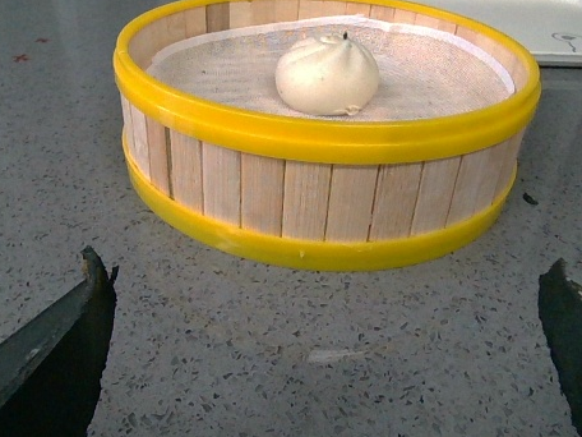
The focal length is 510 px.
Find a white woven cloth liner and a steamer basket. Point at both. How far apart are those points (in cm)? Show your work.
White woven cloth liner: pixel (434, 73), depth: about 32.8 cm
Steamer basket: pixel (300, 193), depth: about 19.3 cm
Gap in the image plane: about 11.9 cm
Depth gap = 32.8 - 19.3 = 13.5 cm
Distance = sqrt(gap in the image plane^2 + depth gap^2) = sqrt(11.9^2 + 13.5^2) = 18.0 cm
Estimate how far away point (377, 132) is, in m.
0.181
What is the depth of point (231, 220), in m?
0.210
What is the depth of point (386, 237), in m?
0.205
